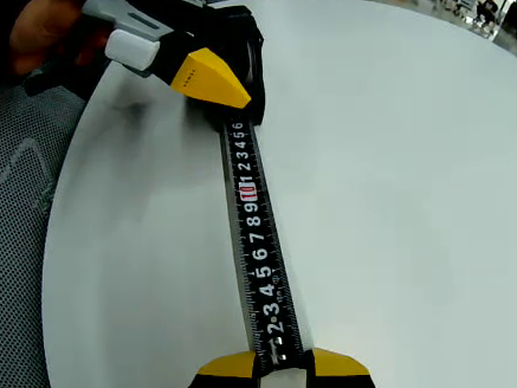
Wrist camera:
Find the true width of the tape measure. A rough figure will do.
About 2 centimeters.

